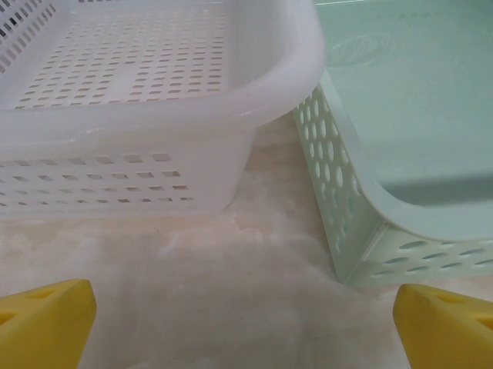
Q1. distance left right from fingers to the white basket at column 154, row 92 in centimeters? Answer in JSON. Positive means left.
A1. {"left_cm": 7.4}

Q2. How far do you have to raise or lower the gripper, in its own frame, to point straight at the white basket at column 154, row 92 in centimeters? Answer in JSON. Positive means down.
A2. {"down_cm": -3.3}

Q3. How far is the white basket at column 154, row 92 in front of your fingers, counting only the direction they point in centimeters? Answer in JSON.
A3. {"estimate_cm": 18.7}

